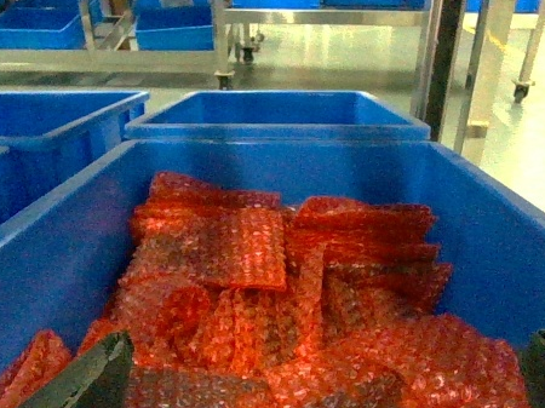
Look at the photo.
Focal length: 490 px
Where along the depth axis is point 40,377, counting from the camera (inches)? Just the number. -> 9.8
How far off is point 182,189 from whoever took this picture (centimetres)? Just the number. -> 50.3
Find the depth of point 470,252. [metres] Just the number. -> 0.403
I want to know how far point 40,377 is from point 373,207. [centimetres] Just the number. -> 32.6
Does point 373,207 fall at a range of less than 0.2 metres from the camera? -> No
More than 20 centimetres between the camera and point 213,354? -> Yes
